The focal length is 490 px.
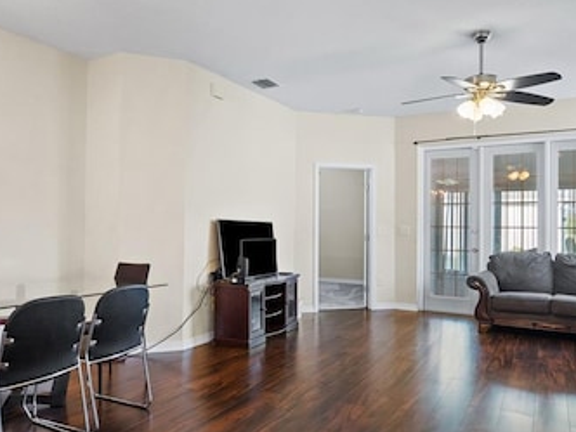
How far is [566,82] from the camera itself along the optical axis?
5.71 m

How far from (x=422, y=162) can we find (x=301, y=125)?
191cm

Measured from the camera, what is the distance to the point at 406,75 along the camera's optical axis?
548cm

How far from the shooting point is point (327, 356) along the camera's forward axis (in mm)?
4780

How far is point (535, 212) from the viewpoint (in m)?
6.77

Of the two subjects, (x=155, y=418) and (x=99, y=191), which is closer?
(x=155, y=418)

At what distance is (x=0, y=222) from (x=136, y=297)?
1.91 metres

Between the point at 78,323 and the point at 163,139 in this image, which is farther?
the point at 163,139

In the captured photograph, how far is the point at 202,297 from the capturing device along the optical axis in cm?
529

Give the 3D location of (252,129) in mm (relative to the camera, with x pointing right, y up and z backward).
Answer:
(-454, 1090, -6191)

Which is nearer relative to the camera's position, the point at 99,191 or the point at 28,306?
the point at 28,306

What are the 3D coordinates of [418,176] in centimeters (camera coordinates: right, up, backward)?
(196, 59, -739)

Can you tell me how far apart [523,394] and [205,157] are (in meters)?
3.71

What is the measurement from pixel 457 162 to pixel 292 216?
2.57 m

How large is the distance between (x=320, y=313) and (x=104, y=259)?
3.31 meters

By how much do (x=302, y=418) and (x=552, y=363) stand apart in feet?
9.09

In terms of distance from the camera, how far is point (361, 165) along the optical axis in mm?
7462

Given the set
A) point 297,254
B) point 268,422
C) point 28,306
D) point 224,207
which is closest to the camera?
point 28,306

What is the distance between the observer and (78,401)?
3.51m

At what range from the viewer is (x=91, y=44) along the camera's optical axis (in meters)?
4.65

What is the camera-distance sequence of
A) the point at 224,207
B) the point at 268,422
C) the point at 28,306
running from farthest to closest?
the point at 224,207 > the point at 268,422 > the point at 28,306

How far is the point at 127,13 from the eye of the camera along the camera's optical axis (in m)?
3.94

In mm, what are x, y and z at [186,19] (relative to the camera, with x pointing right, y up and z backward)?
(-843, 1619, -4061)
